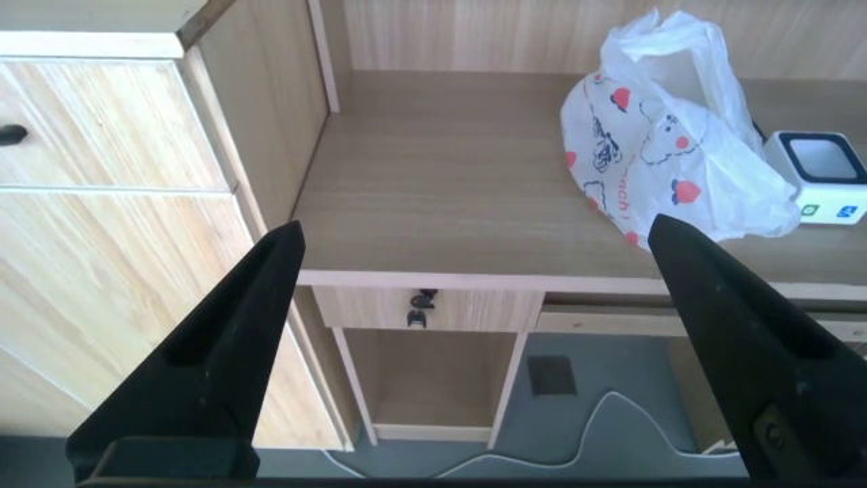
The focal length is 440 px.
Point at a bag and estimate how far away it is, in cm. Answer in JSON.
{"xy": [671, 130], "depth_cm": 42.5}
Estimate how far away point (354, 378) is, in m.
0.737
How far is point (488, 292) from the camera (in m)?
0.529
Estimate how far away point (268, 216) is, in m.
0.472
